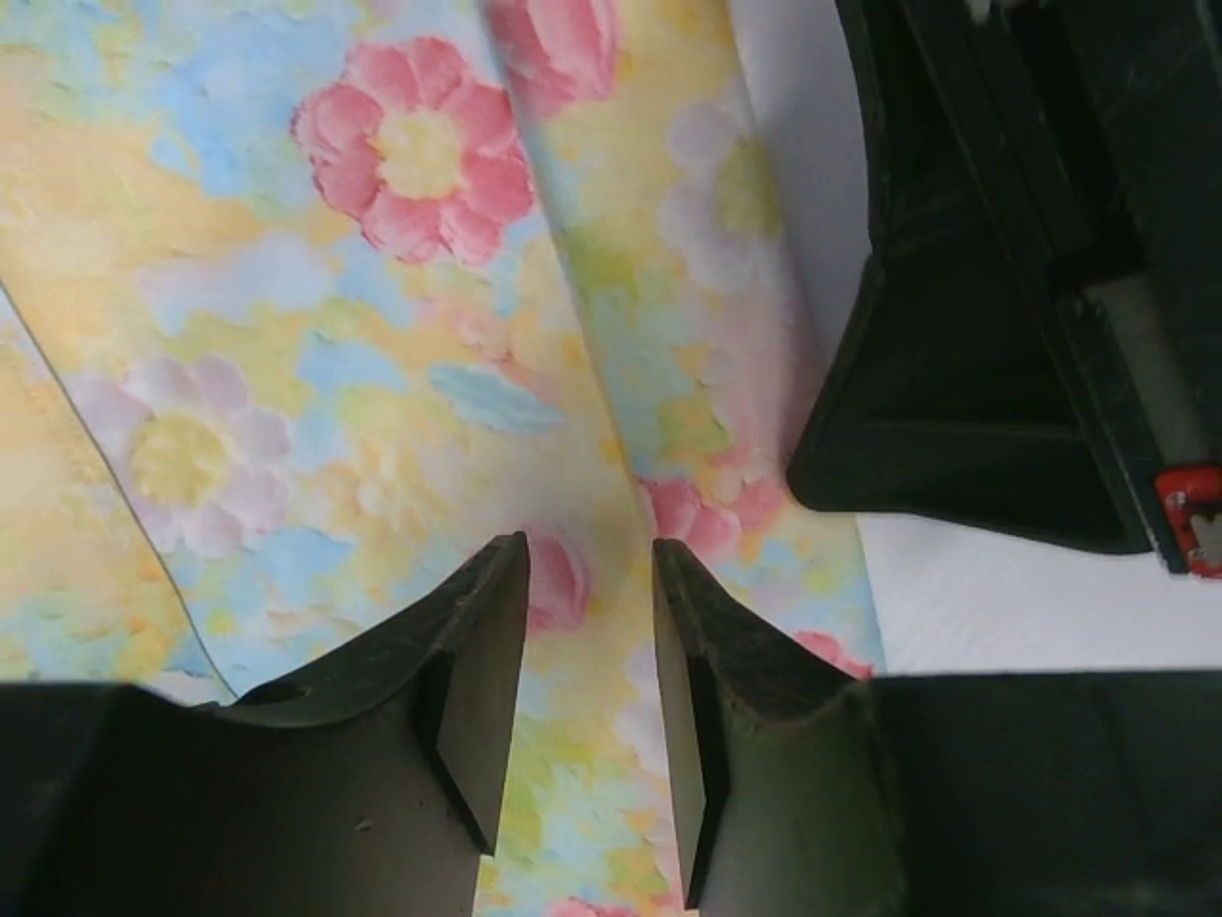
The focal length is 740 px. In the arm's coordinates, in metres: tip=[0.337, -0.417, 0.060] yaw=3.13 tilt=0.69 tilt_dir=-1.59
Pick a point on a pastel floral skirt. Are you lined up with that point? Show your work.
Pastel floral skirt: at (384, 285)
Where the gripper would land if lowered vertically: (593, 501)
Offset right in the picture ≈ -0.046 m
Offset up in the picture ≈ 0.050 m
Picture right, in the arm's axes = (cos(yaw), sin(yaw)) = (cos(3.13), sin(3.13)) = (-1.000, 0.012)
Picture up, in the arm's axes = (-sin(yaw), cos(yaw)) = (-0.012, -1.000)
Move = offset right * picture right + offset up * picture up = -0.046 * (-1.000, 0.012) + 0.050 * (-0.012, -1.000) = (0.045, -0.051) m
New position = tip + move = (0.337, -0.417) + (0.045, -0.051) = (0.382, -0.468) m
Length of the move = sqrt(0.045^2 + (-0.051)^2) = 0.068 m
Lined up (within 0.02 m)? 0.068 >= 0.02, so no
